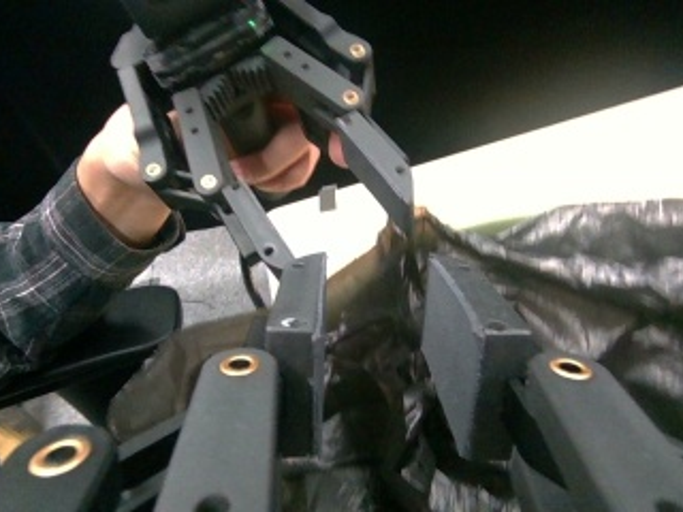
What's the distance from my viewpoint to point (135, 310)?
17.8 inches
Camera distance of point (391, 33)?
42.0 inches
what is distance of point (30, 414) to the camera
48.7 inches
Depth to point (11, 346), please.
14.9 inches
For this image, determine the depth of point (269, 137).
8.5 inches
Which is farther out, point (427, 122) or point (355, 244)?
Point (427, 122)
